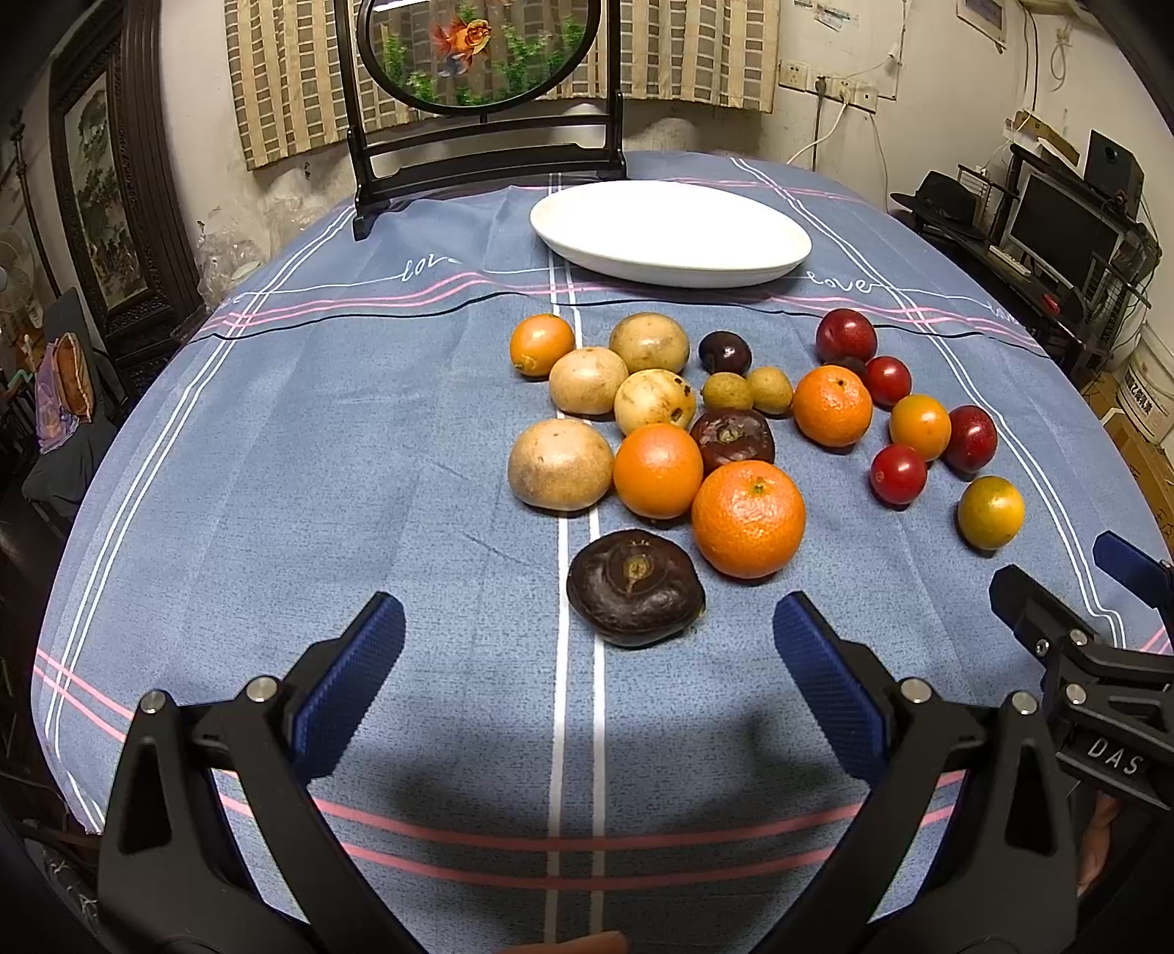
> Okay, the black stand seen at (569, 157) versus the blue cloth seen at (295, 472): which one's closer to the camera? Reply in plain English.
The closer one is the blue cloth.
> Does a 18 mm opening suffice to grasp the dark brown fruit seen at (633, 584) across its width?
No
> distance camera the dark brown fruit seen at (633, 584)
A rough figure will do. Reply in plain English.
Maybe 150 mm.
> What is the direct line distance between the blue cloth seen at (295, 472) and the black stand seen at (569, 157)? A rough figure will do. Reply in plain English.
It's about 522 mm.
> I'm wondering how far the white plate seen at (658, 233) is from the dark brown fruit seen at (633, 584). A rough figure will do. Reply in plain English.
Close to 362 mm.
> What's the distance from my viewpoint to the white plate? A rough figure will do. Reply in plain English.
That's 392 mm.
